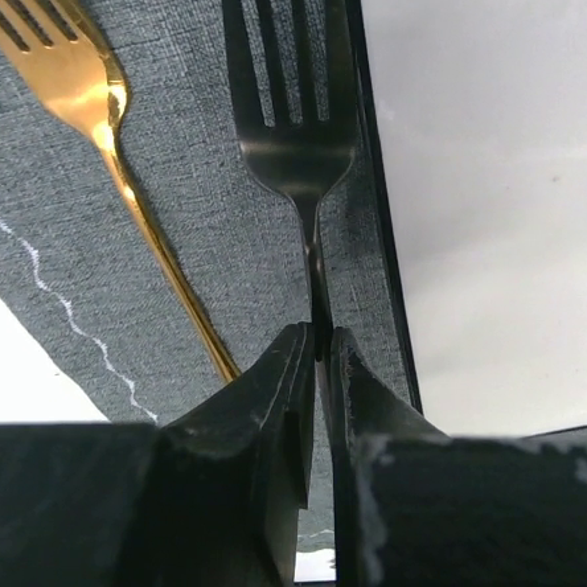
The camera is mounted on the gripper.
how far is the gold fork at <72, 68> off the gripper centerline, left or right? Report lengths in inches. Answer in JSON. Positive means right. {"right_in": -2.3}
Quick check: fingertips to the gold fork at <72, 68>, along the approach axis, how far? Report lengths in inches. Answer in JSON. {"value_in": 1.3}
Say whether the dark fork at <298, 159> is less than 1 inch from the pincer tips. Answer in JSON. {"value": false}
